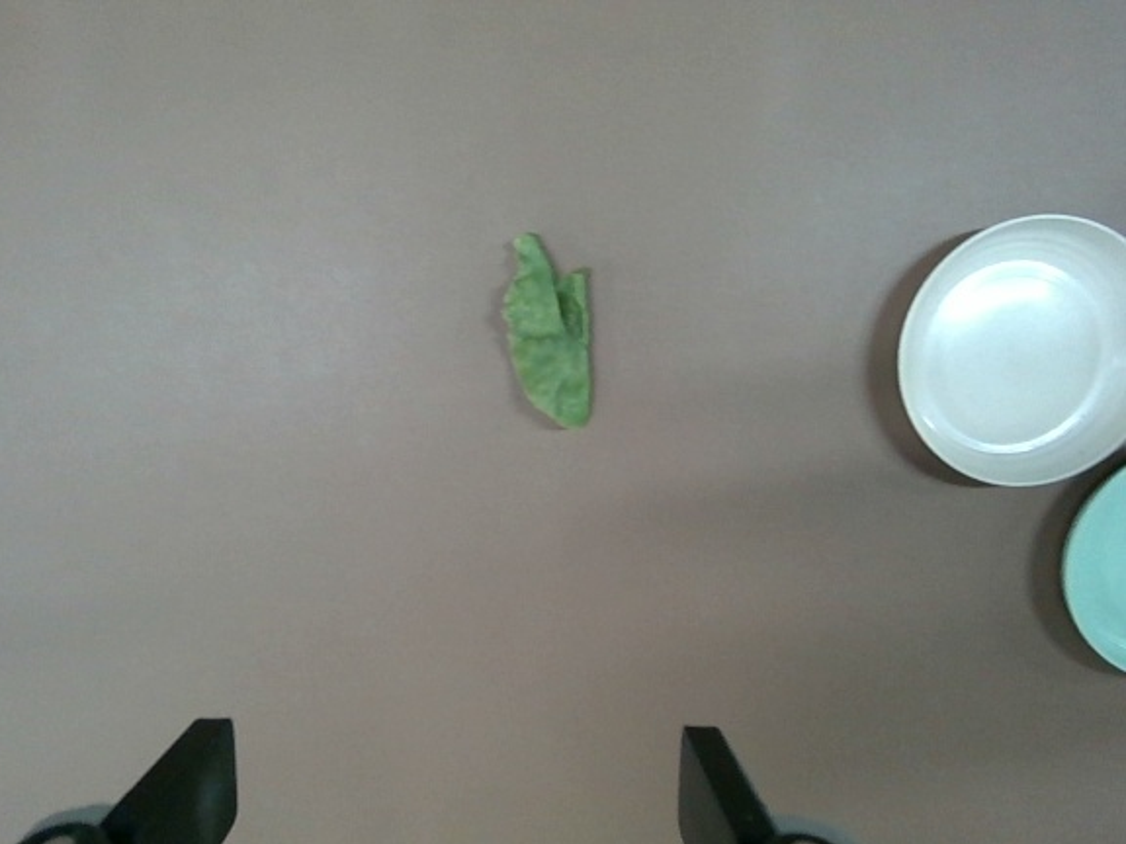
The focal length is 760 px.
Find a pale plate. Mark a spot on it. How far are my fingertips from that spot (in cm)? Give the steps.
Where the fingertips would meet: pixel (459, 763), depth ≈ 16.4 cm
Pale plate: pixel (1015, 327), depth ≈ 56.7 cm
Forward = object depth − fingertip depth = 56.7 − 16.4 = 40.3 cm
Right of the fingertips ≈ 39.4 cm
Down from the fingertips ≈ -17.6 cm
Distance = √(forward² + right² + down²) = √(40.3² + 39.4² + (-17.6)²) = 59.0 cm
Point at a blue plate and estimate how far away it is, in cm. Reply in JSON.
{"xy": [1097, 536], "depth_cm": 58.2}
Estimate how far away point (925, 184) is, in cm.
55.9
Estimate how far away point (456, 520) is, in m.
0.605
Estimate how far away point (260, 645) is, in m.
0.623
